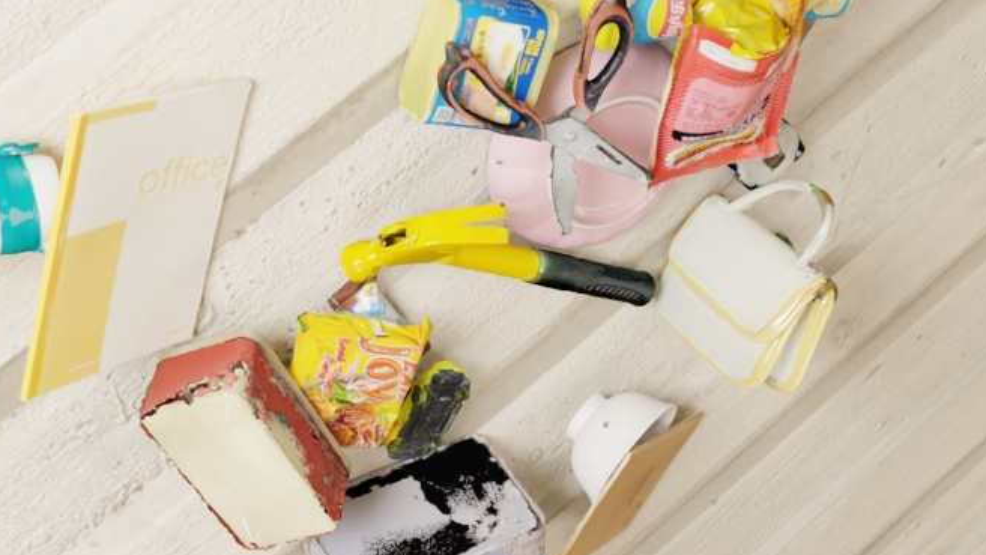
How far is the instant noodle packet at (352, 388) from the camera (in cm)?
105.4
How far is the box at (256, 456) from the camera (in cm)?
100.1
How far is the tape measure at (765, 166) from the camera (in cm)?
120.7
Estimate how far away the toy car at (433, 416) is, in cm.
114.3
